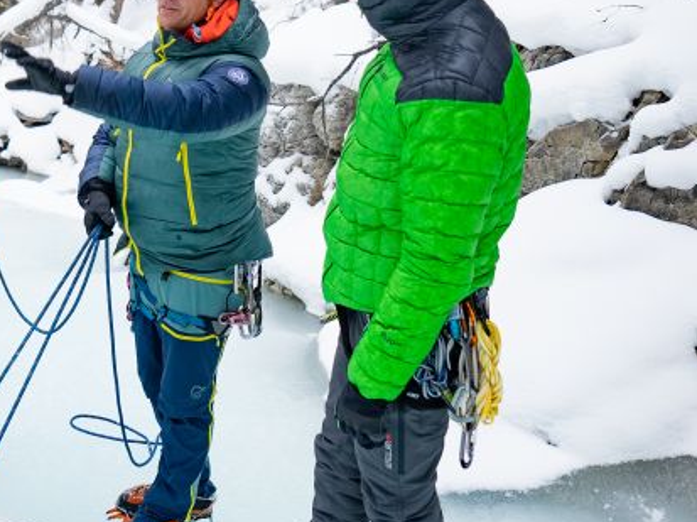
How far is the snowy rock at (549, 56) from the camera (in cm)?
554.3
